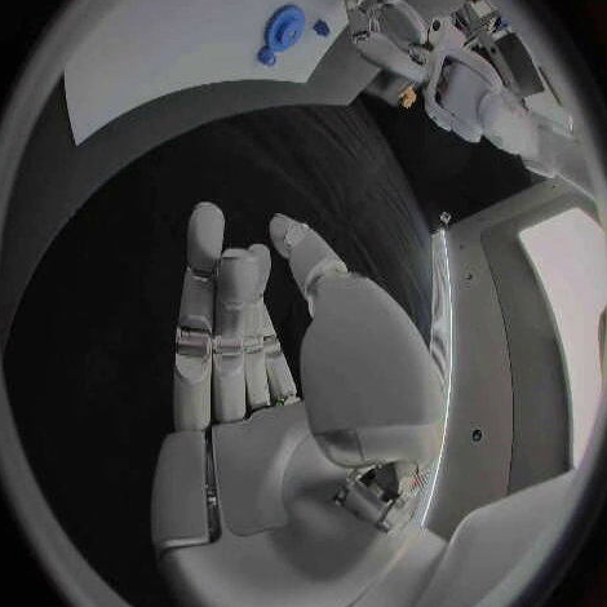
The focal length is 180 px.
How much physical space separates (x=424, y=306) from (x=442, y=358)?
431 millimetres

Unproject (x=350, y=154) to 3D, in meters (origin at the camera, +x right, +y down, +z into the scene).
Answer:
(0.370, -0.923, 1.138)

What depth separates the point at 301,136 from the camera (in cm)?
83.6

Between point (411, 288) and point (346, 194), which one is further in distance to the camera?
point (411, 288)

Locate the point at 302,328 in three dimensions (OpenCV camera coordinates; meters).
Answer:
(-0.002, 0.070, 0.605)

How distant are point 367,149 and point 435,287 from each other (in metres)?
1.54

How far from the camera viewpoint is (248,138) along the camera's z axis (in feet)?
2.05

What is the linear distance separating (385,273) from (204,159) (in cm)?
109.6

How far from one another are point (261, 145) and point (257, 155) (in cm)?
6.9

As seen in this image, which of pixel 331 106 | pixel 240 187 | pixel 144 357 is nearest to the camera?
pixel 144 357

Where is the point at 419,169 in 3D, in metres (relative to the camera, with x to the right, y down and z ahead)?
(1.736, -1.589, 1.985)

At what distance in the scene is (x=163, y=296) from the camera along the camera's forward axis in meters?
0.38

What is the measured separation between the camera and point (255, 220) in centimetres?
59.0

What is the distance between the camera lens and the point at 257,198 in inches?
24.02

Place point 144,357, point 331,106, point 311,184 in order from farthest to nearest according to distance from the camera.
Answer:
point 331,106, point 311,184, point 144,357

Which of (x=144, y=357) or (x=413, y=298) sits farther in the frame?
(x=413, y=298)

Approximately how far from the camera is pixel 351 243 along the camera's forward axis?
2.967 feet

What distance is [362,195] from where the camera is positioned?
109.0cm

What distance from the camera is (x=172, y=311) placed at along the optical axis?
390 millimetres

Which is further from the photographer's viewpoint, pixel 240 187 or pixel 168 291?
pixel 240 187

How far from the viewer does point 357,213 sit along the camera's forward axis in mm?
1000

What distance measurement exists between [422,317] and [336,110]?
5.641ft

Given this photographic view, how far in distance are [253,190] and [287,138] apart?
40.0 centimetres
